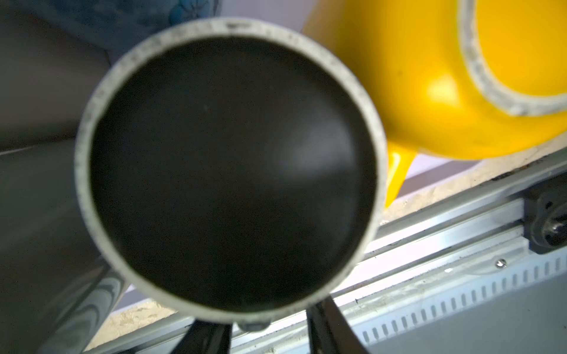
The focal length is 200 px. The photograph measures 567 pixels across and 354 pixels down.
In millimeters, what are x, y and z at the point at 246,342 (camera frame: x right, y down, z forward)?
(-29, 167, 207)

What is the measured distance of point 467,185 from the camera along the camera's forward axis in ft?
0.554

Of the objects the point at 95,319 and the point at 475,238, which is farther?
the point at 475,238

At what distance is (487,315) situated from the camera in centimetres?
21.4

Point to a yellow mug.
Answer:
(430,92)

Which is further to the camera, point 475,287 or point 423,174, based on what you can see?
point 475,287

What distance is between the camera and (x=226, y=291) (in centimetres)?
6.1

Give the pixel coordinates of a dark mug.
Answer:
(234, 171)

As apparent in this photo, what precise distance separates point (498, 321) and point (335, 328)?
0.954ft

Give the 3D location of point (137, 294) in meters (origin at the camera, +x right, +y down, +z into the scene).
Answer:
(-0.120, 0.101, 0.174)

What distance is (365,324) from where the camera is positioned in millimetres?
208

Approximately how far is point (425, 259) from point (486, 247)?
0.191 feet

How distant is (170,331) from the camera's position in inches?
7.59

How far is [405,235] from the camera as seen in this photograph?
0.589 ft

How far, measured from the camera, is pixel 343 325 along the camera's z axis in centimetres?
6.8

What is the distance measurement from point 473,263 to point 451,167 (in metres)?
0.112

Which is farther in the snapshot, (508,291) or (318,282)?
(508,291)

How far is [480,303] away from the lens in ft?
0.685

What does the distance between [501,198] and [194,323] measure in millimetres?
254
